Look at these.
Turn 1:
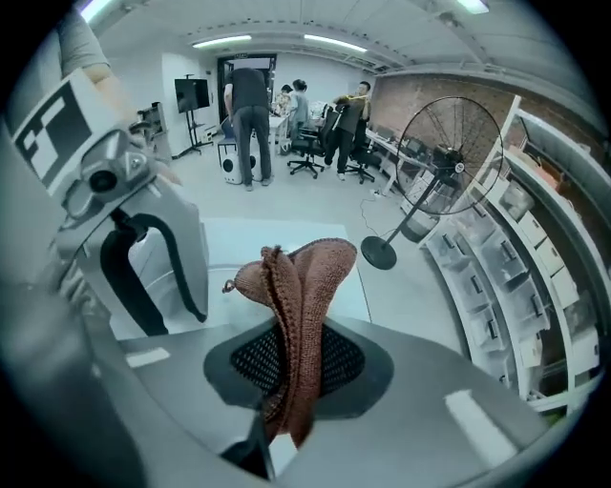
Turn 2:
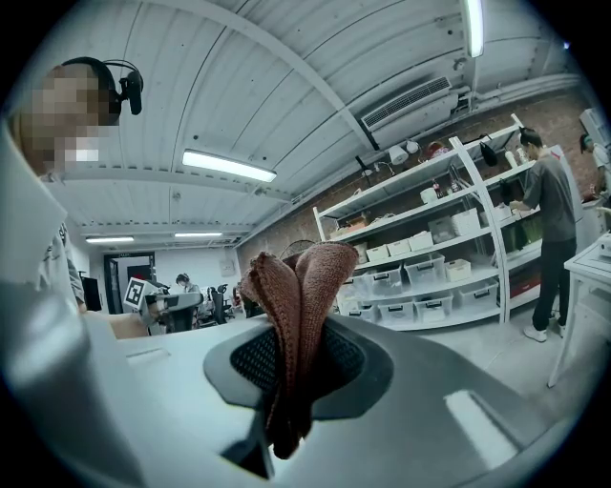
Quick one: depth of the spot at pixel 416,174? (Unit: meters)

About 1.28 metres

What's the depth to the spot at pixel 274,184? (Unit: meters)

About 2.72 metres

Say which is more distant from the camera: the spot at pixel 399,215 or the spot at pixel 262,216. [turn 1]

The spot at pixel 399,215

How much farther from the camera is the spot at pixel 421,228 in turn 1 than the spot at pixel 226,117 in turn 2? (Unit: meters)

0.27 metres

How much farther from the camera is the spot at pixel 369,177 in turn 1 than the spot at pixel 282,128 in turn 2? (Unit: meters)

1.12 metres

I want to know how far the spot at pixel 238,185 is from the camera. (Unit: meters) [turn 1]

About 1.84 metres

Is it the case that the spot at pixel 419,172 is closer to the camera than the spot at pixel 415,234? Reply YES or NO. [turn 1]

NO

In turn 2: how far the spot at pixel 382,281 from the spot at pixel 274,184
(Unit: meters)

About 2.50 metres

